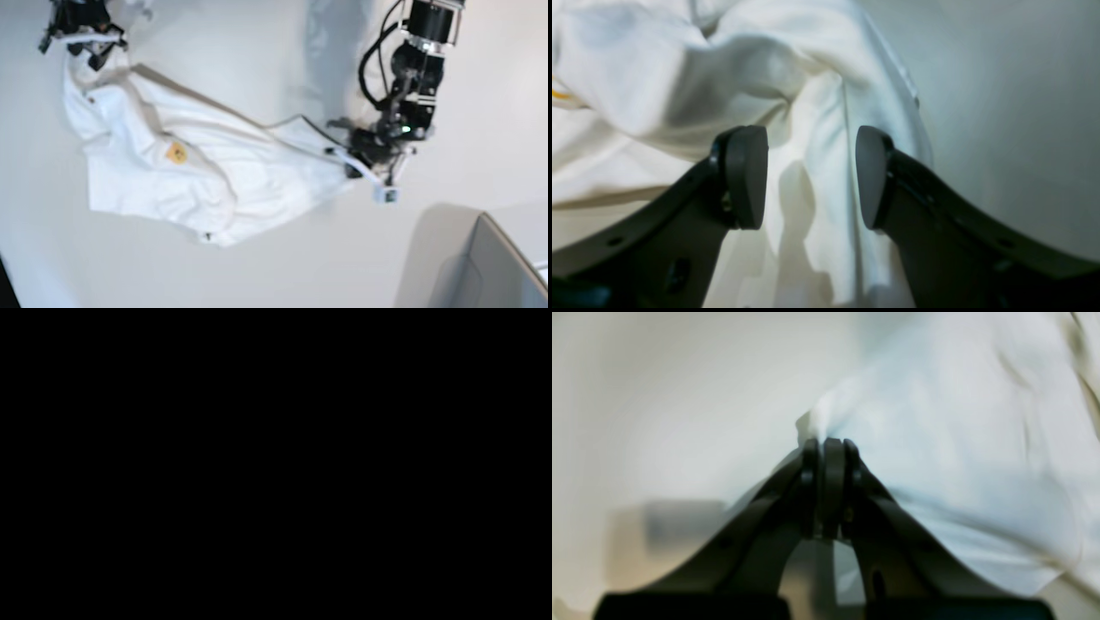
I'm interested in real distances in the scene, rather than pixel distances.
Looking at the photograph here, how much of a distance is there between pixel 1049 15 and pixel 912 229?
0.201 metres

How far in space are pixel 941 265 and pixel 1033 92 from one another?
162 mm

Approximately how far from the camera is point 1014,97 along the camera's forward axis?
163mm

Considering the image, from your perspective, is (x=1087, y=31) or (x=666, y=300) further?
(x=1087, y=31)

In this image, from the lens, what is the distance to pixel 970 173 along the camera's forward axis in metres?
0.158

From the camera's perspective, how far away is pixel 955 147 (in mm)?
163

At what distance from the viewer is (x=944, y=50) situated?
17.8 centimetres

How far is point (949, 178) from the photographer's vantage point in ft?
0.525

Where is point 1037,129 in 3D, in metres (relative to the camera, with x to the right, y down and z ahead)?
(0.137, -0.016, 0.157)

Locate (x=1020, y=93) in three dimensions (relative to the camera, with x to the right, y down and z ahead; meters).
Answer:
(0.131, -0.041, 0.163)

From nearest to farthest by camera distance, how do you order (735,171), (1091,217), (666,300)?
1. (666,300)
2. (735,171)
3. (1091,217)

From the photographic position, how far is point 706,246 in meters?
0.077

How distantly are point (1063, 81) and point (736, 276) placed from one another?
0.261 metres

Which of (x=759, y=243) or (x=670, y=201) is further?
(x=759, y=243)

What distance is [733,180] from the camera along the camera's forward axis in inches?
3.29

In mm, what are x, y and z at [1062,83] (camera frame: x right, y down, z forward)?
(156, -46, 160)

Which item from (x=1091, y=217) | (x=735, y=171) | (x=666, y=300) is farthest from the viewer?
(x=1091, y=217)

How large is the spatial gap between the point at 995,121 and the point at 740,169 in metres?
0.165

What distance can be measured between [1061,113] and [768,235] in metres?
0.211

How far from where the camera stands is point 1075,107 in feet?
0.509

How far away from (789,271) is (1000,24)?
0.228 m

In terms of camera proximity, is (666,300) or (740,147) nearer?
(666,300)

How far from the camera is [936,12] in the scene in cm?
18.6
